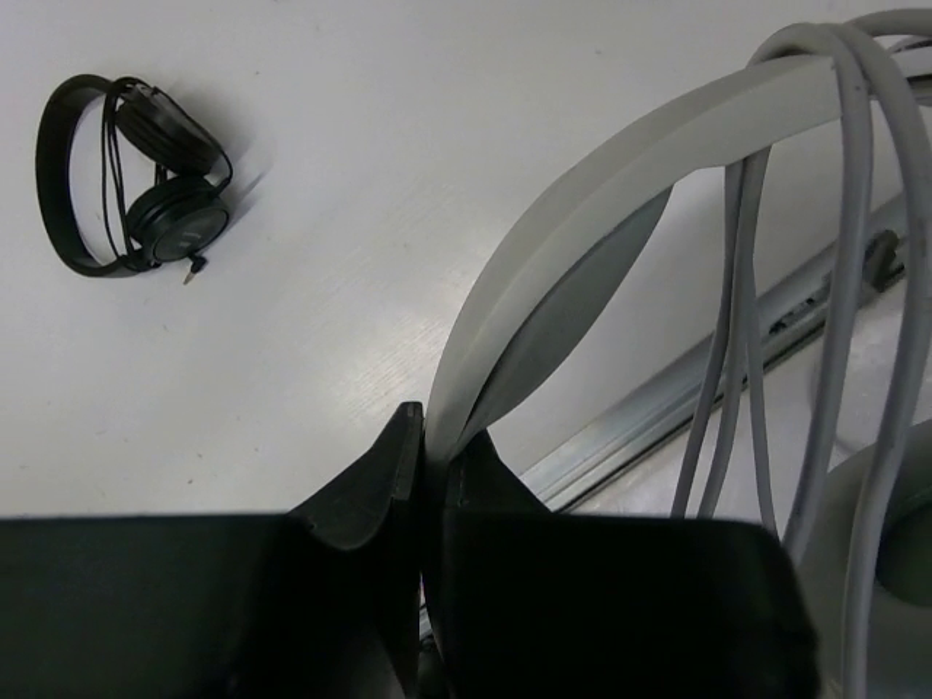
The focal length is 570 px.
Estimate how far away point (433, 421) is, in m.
0.108
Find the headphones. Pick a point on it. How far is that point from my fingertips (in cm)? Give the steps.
Where the fingertips would meet: pixel (442, 418), depth ~ 14.9 cm
Headphones: pixel (179, 217), depth ~ 38.8 cm
Ahead = object depth - fingertip depth = 38.8 - 14.9 = 23.9 cm
Right of the fingertips ~ -18.9 cm
Down from the fingertips ~ -11.0 cm
Straight-line distance = sqrt(ahead**2 + right**2 + down**2) = sqrt(23.9**2 + (-18.9)**2 + (-11.0)**2) = 32.4 cm
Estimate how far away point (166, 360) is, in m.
0.473
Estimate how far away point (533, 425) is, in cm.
42.3
